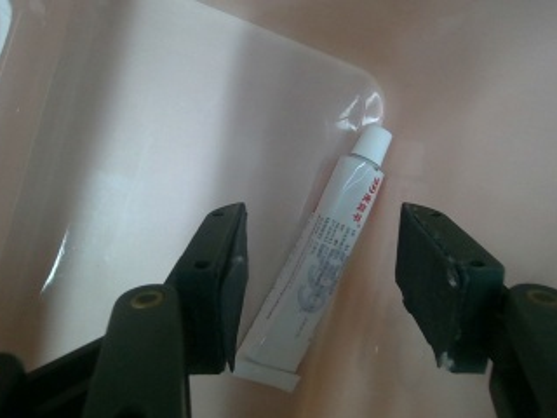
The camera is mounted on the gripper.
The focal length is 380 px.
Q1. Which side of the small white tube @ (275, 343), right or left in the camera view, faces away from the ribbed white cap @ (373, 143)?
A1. left

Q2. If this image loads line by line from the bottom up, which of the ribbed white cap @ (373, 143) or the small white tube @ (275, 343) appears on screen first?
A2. the small white tube

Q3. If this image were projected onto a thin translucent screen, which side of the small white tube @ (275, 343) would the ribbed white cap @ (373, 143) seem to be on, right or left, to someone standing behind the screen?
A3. left

